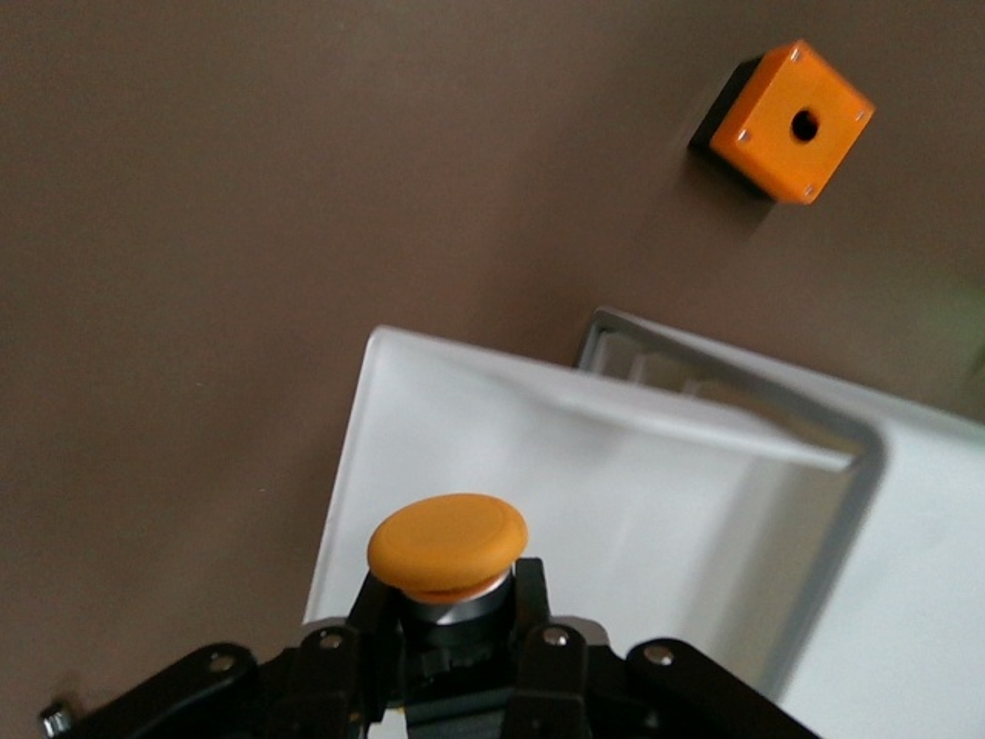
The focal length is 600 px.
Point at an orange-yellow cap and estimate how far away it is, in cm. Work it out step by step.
Location: (442, 547)
Endpoints: (368, 547), (524, 547)
Apparent size = 524 - 368 = 156 px
Real size: about 3.7 cm
Depth = focal length * real size / apparent size = 600 * 3.7 / 156 = 14.2 cm
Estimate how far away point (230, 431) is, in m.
0.448
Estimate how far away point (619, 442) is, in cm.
25.7
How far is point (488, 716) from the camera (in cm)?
12.8
